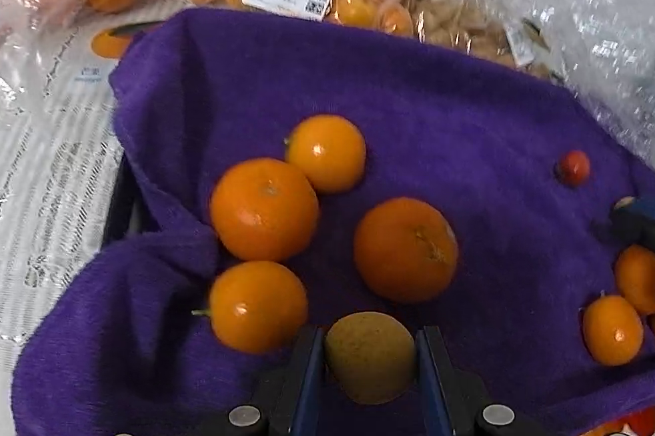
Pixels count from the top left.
If the image were rotated 180 degrees in its own plane, which side of the small red fruit located at (573, 169) would the yellow-green fruit located at (369, 349) be on, left or right?
=> right
Which would a tape measure from the camera show a smaller reading for, the small red fruit located at (573, 169) or the yellow-green fruit located at (369, 349)?
=> the yellow-green fruit
Would the lens need a longer focus distance for the yellow-green fruit located at (369, 349) than for the small red fruit located at (573, 169)?
=> no
